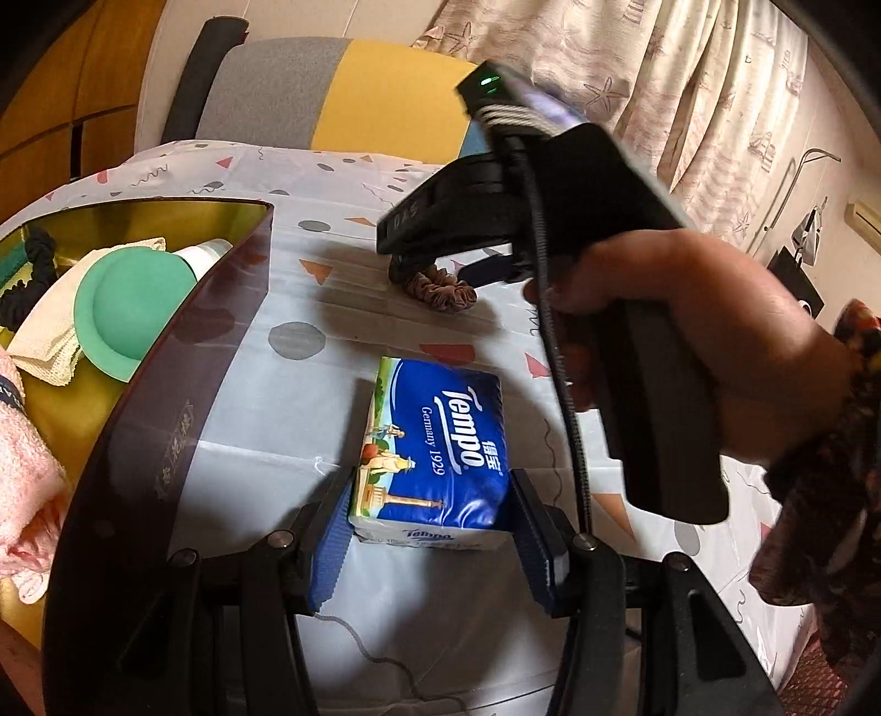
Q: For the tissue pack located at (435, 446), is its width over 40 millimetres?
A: Yes.
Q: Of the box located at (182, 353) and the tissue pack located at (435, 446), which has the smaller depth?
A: The box.
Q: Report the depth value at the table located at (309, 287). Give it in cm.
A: About 20.2 centimetres.
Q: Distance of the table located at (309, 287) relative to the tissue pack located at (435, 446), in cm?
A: About 14.6 centimetres.
